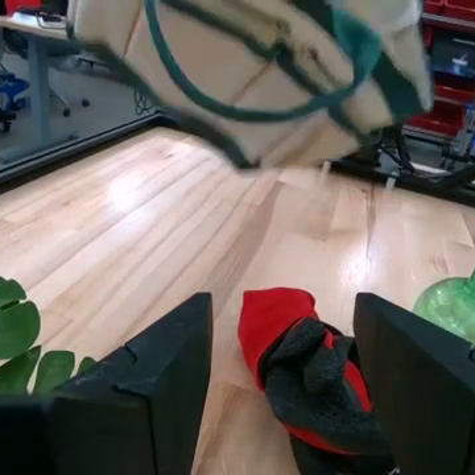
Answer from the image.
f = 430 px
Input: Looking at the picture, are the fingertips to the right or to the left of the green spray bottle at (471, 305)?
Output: left
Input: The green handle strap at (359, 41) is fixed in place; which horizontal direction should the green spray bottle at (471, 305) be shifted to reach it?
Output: left
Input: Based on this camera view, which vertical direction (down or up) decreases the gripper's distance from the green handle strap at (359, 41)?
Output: up
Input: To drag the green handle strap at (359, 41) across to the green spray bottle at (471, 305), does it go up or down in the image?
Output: down
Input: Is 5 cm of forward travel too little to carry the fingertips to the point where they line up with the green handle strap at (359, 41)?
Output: Yes
